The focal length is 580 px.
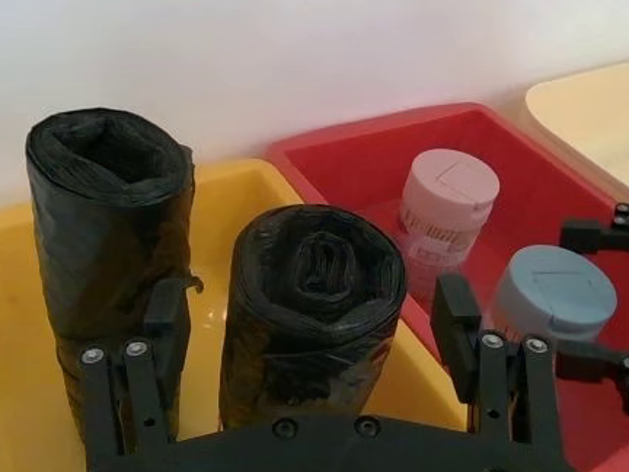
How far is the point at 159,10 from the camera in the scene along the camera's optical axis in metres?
0.27

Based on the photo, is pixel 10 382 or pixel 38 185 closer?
pixel 38 185

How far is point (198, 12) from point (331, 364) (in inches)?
8.18

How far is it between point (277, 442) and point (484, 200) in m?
0.25

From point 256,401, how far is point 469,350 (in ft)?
0.19

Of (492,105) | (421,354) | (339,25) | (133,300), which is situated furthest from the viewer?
(492,105)

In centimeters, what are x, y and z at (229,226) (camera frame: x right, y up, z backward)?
(-5.3, 0.6, -35.3)

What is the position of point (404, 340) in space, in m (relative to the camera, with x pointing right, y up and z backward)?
(0.040, -0.046, -0.256)

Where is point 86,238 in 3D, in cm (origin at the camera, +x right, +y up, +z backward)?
(-6.7, -0.1, -16.5)

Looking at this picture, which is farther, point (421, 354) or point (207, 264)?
point (207, 264)

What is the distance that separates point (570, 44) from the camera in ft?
1.53

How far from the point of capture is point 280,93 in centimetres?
33.7

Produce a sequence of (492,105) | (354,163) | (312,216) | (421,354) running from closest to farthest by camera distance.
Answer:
(312,216), (421,354), (354,163), (492,105)

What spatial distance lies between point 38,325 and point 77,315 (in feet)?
0.48

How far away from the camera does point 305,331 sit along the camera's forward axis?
12.7 cm

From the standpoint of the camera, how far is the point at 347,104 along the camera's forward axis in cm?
37.3

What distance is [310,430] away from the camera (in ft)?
0.37

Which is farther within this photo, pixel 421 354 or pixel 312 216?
pixel 421 354

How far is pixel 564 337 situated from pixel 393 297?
16.5 centimetres

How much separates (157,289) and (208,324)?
18.0cm

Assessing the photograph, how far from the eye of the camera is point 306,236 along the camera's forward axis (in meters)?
0.15

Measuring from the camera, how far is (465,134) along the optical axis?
1.456ft

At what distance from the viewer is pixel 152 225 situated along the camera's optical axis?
0.541 feet
